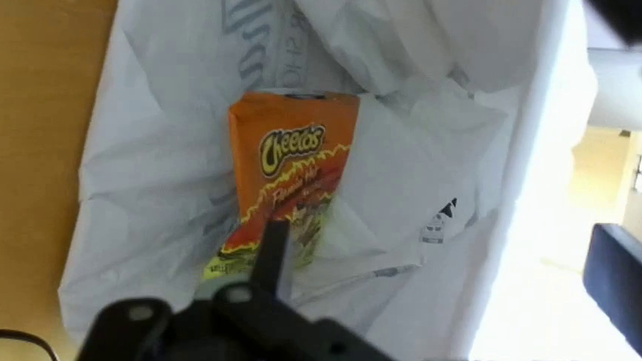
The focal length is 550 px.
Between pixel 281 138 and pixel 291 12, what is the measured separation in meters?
0.095

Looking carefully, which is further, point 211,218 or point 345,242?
point 345,242

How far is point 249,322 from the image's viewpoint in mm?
105

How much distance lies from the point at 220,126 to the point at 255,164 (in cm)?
3.7

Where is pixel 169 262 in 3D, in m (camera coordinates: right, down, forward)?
(-0.086, 0.047, 0.315)

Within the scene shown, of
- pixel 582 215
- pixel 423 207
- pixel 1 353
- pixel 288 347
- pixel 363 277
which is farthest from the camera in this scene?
pixel 582 215

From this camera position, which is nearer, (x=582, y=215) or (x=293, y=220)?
(x=293, y=220)

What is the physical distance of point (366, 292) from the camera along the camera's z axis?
0.334m

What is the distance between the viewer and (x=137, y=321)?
0.104 meters

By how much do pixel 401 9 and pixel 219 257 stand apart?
0.172m

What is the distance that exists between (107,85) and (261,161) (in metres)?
0.088

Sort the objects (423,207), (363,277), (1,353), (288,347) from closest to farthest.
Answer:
(288,347) → (1,353) → (363,277) → (423,207)

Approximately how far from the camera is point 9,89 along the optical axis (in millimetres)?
247

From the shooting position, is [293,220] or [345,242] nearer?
[293,220]

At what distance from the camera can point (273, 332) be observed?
9.7 centimetres

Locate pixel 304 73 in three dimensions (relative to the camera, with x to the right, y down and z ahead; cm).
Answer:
(-1.1, -7.4, 37.9)

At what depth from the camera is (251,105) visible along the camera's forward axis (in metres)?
0.288

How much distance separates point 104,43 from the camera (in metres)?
0.277

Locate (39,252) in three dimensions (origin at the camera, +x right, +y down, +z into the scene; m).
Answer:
(-0.137, 0.035, 0.271)

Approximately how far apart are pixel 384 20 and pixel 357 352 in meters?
0.275

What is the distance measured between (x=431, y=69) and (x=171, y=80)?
0.529ft

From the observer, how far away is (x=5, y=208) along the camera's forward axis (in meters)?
0.255

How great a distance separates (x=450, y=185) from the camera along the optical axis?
41.5 cm
